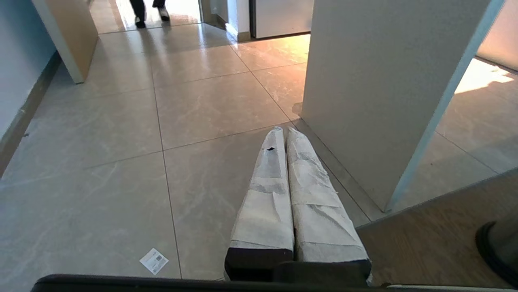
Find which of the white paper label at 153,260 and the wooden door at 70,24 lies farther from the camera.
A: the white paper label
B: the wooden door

B

